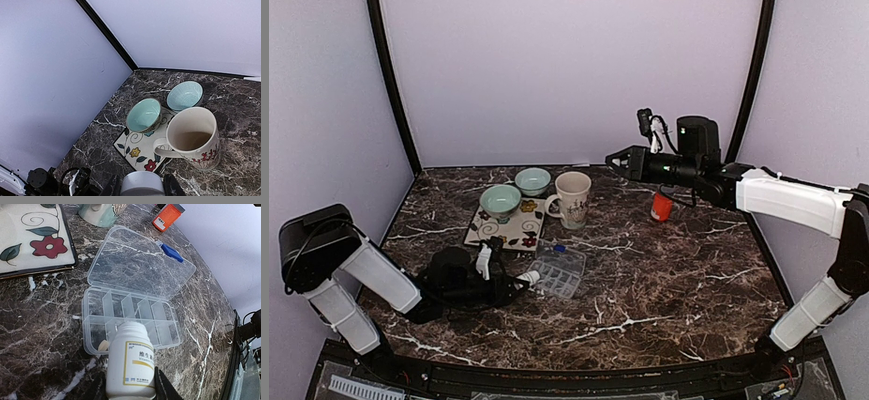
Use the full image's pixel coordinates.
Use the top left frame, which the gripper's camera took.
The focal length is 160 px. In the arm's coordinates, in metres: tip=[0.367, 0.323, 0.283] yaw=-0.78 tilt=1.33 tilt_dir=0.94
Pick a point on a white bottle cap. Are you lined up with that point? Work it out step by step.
White bottle cap: pixel (142, 191)
Going straight down, the gripper lands at: (142, 181)
Gap right in the picture ~ 0.003 m
Gap up in the picture ~ -0.009 m
Picture right, in the arm's axes = (cos(yaw), sin(yaw)) = (cos(-0.78), sin(-0.78)) = (0.711, -0.703)
Picture up, in the arm's axes = (-sin(yaw), cos(yaw)) = (0.703, 0.711)
Move = gap right * picture right + gap up * picture up = 0.003 * (0.711, -0.703) + (-0.009) * (0.703, 0.711) = (-0.004, -0.009) m
New position = tip + move = (0.367, 0.323) + (-0.004, -0.009) = (0.363, 0.314) m
Distance to move = sqrt((-0.004)**2 + (-0.009)**2) = 0.010 m
Lined up (within 0.02 m)? 0.010 < 0.02, so yes
